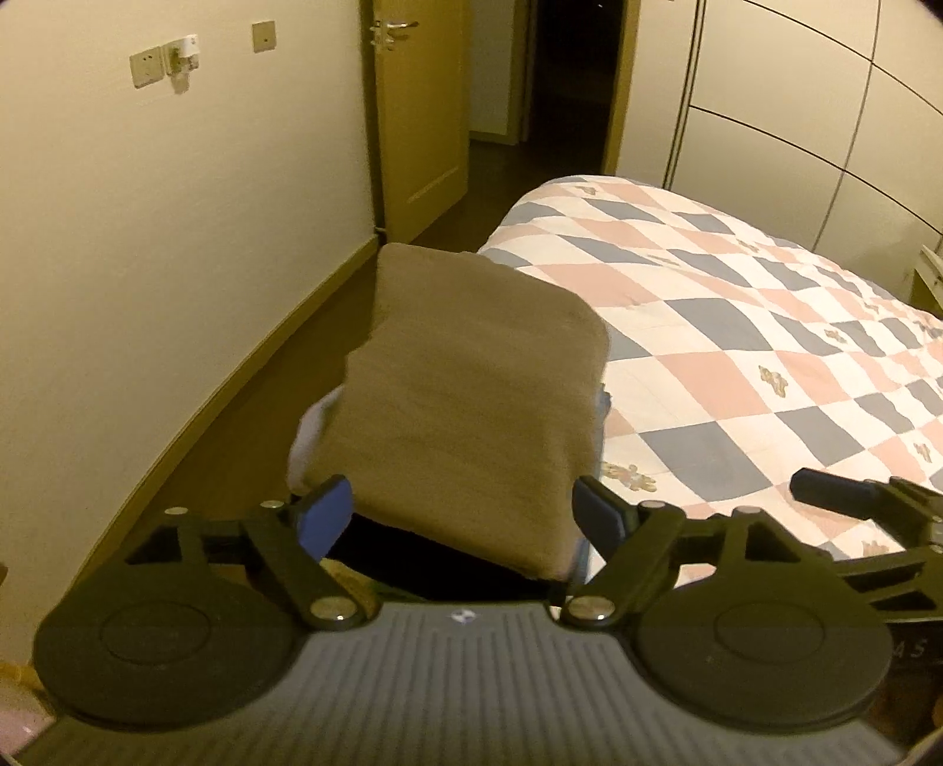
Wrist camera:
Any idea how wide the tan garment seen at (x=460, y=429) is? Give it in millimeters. 167 millimeters
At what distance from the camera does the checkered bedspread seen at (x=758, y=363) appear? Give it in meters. 0.674 meters
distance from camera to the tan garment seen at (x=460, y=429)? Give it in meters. 0.267 meters
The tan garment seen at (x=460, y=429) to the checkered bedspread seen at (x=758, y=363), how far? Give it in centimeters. 67.5 centimeters
